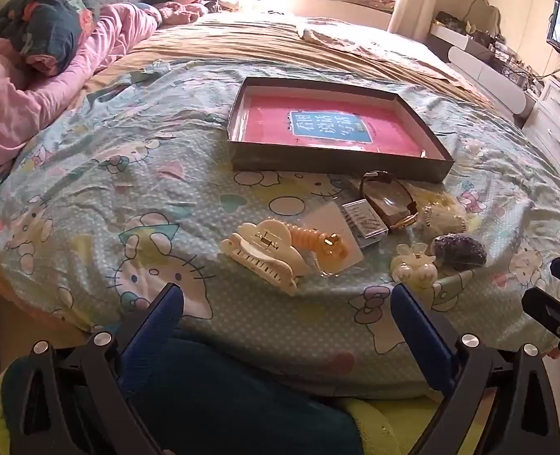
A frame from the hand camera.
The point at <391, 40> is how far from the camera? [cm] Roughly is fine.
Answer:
approximately 106 cm
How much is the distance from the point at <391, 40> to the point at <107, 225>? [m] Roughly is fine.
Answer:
approximately 1.58 m
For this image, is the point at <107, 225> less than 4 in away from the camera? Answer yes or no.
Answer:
no
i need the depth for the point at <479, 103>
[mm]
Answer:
approximately 629 mm
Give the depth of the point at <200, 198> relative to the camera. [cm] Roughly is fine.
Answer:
approximately 26 cm
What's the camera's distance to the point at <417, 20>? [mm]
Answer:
approximately 1763 mm
